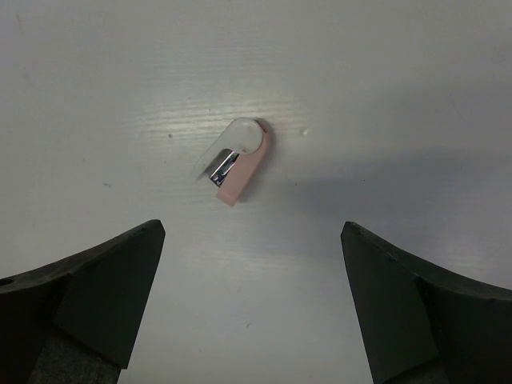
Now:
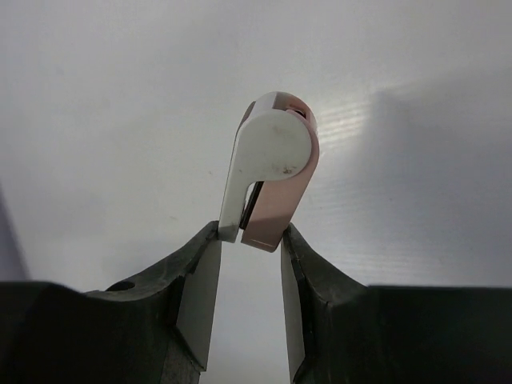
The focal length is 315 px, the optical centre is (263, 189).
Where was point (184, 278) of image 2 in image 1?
on the gripper
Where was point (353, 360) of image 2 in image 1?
on the gripper
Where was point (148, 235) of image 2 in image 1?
[77, 208]
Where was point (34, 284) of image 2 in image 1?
on the gripper
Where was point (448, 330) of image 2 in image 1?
on the gripper
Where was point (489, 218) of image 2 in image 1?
[438, 206]
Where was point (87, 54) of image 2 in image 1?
out of view
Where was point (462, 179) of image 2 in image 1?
[424, 172]
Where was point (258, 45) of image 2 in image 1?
[259, 17]
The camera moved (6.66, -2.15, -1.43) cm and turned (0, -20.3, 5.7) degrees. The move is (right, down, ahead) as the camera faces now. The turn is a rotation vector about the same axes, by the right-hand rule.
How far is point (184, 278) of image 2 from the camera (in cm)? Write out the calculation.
Same point in image 1: it moves with the camera, so can't triangulate
Estimated depth ≈ 8.3 cm
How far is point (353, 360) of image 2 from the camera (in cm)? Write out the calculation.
Same point in image 1: it moves with the camera, so can't triangulate
Estimated depth ≈ 4.5 cm
